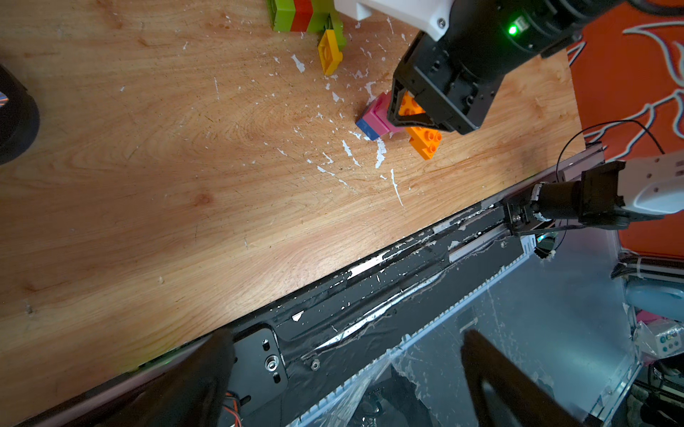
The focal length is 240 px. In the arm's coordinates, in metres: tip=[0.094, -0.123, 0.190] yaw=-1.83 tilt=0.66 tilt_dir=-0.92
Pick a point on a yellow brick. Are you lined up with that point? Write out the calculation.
Yellow brick: at (330, 52)
Going straight down, the gripper lands at: (274, 264)
Gap right in the image ~ 0.055 m
Gap up in the image ~ 0.215 m
Image right, in the arm's axes = (cos(yaw), sin(yaw)) = (cos(-1.83), sin(-1.83)) = (-0.256, -0.967)
Image up, in the arm's axes = (-sin(yaw), cos(yaw)) = (0.967, -0.256)
Move = gap right * image right + gap up * image up = 0.055 * (-0.256, -0.967) + 0.215 * (0.967, -0.256) = (0.194, -0.108) m
Goal = tip + move = (0.094, -0.123) + (0.194, -0.108) = (0.288, -0.231) m
Length of the move = sqrt(0.194**2 + (-0.108)**2) = 0.222 m
Lined up (within 0.02 m)? 0.222 >= 0.02, so no
